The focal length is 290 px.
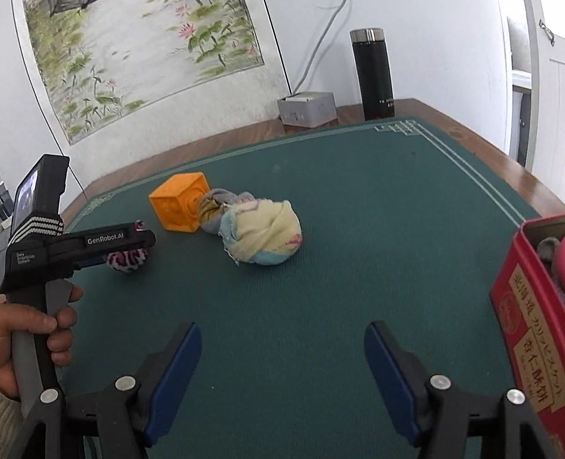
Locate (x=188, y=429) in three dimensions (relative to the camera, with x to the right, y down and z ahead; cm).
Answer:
(-6.1, 12.7, 14.3)

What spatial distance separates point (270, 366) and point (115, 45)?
0.82 meters

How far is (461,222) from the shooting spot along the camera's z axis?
0.774ft

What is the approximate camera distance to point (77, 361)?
0.20 meters

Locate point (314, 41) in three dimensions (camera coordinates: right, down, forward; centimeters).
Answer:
(7.6, -45.6, 58.1)

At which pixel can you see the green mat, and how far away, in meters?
[358,222], 0.272 meters

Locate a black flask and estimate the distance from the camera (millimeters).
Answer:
[374, 67], 481 millimeters

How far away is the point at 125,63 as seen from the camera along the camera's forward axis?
1.912 ft

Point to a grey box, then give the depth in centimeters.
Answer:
(307, 109), 53.8 centimeters

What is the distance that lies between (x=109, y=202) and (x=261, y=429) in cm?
55.1

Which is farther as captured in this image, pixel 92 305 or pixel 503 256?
pixel 92 305

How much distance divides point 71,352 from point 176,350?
23.4 centimetres

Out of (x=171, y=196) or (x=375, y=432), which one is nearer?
(x=375, y=432)

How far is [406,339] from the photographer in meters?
0.16

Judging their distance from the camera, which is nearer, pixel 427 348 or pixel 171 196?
pixel 427 348

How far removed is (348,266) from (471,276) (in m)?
0.10

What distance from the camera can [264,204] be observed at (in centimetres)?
25.2

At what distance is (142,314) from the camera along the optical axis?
9.41 inches

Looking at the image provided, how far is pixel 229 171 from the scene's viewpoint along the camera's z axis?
460 mm

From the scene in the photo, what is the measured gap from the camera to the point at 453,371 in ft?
0.45

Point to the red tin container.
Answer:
(535, 352)
